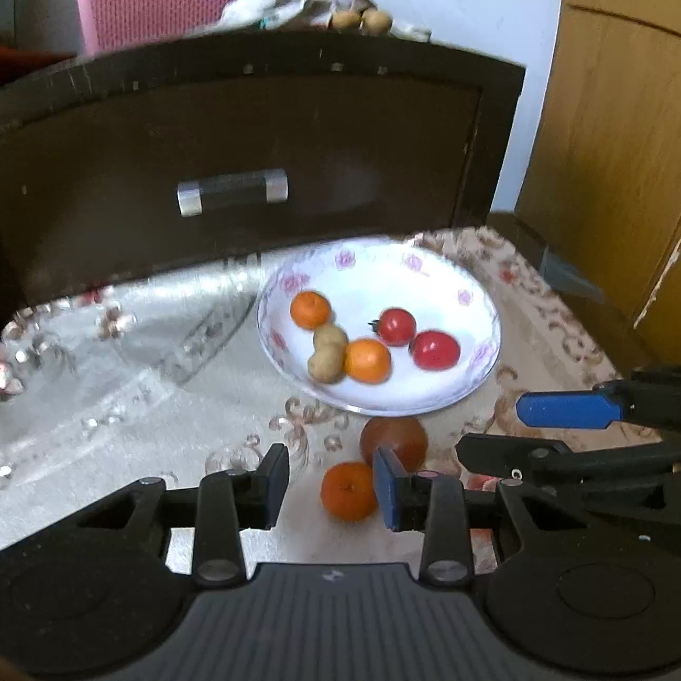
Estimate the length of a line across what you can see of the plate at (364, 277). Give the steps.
Physical size ≈ 18.1 cm
Edge pixels: (257, 327), (500, 327)
Size in the image = 500 − 257 = 243 px
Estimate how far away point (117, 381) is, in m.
0.272
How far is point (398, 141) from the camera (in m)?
0.308
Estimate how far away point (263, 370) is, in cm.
29.0
